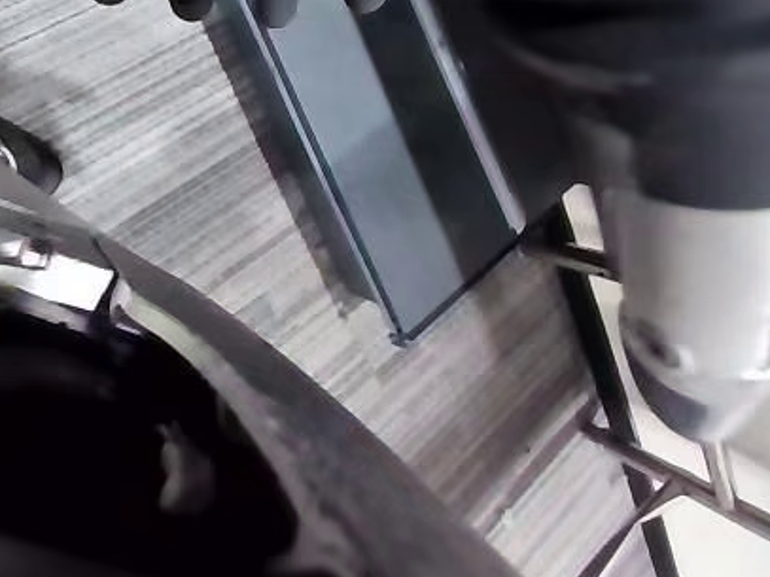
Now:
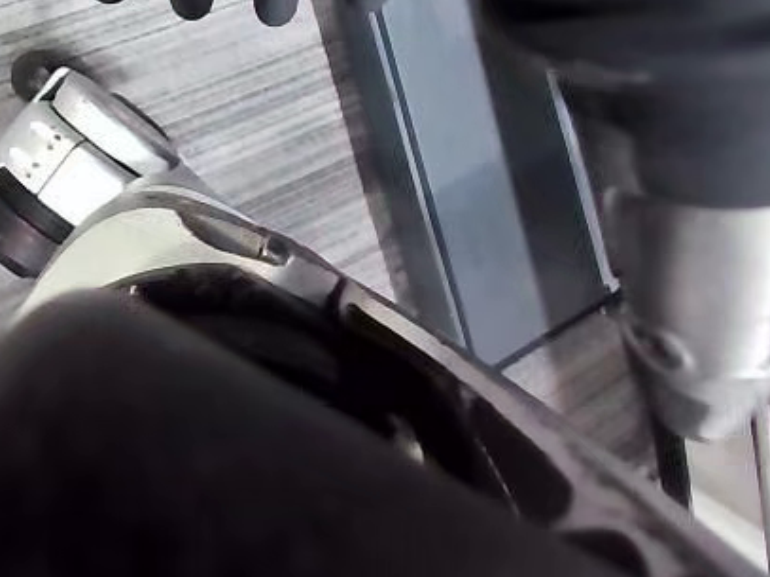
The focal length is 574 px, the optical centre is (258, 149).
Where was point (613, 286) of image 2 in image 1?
[519, 229]
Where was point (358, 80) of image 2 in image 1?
[247, 63]
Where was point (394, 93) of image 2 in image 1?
[273, 67]
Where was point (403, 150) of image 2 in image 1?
[293, 123]
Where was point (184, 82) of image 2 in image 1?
[62, 90]
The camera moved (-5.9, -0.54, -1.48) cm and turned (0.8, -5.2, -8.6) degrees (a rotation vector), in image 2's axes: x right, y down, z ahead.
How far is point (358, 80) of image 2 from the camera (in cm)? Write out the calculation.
In image 1: (247, 63)
Lens distortion: small
With the camera's turn undone = (247, 63) rotated by (-0.8, 5.2, 8.6) degrees = (311, 74)
Shift in x = 311 - 358 = -47 px
Pixels from centre = 311 - 258 = 53 px
Depth = (focal length · move right - pixels from centre · move ahead) / shift = (574 · (-5.9) - 53 · (-1.48)) / (-47) = (-3386.6 - (-78.44)) / (-47) = -3308.16 / (-47) = 70.4 cm
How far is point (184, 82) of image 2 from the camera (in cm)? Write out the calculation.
In image 1: (62, 90)
Lens distortion: small
With the camera's turn undone = (62, 90) rotated by (-0.8, 5.2, 8.6) degrees = (129, 75)
Shift in x = 129 - 184 = -55 px
Pixels from centre = 129 - 258 = -129 px
Depth = (focal length · move right - pixels from centre · move ahead) / shift = (574 · (-5.9) - (-129) · (-1.48)) / (-55) = (-3386.6 - 190.92) / (-55) = -3577.52 / (-55) = 65.0 cm
